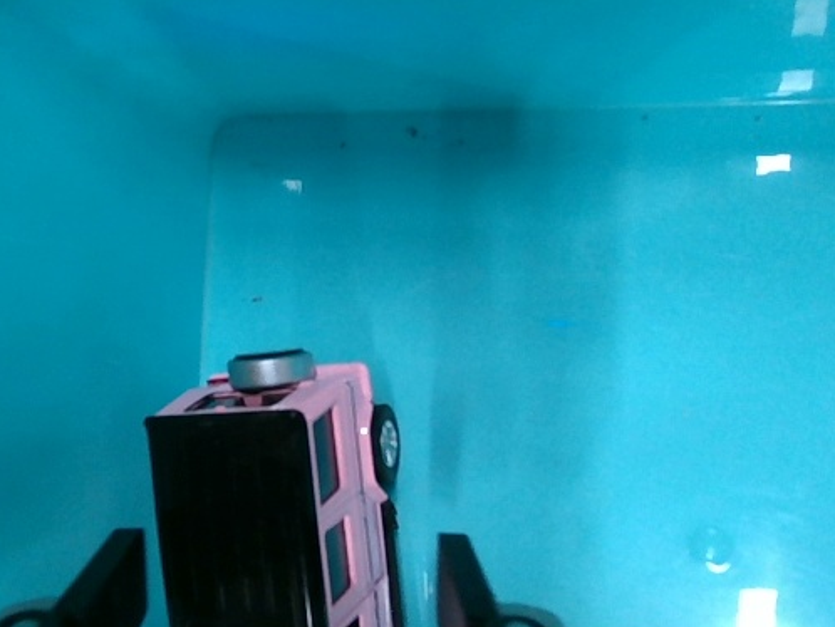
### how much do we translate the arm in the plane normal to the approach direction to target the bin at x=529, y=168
6.3cm to the right, 10.0cm up

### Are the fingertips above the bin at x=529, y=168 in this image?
no

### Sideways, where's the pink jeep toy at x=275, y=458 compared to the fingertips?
0.3cm to the left

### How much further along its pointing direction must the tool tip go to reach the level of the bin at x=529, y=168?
2.4cm

